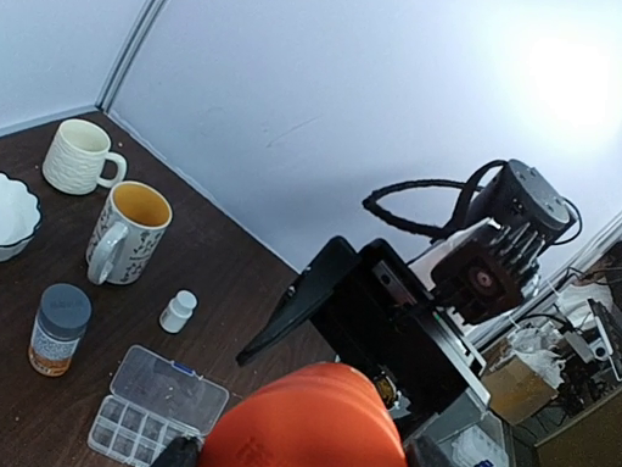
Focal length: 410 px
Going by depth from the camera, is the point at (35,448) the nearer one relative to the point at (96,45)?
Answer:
Yes
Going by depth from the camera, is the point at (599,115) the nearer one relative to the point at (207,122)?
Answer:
Yes
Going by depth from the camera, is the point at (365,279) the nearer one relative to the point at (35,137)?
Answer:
Yes
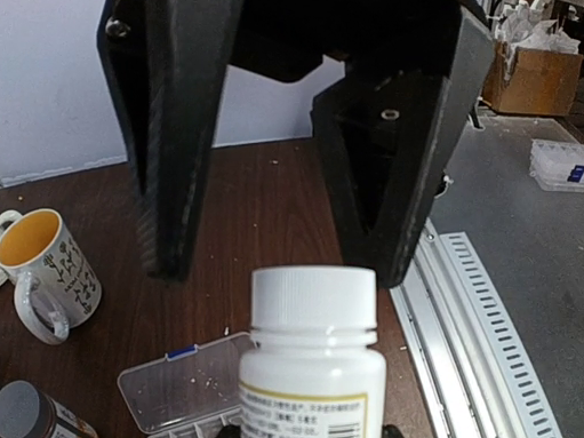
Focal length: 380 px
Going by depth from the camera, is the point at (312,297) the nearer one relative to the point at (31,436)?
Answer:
Yes
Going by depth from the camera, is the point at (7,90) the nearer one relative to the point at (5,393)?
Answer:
No
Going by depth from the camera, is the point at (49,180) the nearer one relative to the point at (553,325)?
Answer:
No
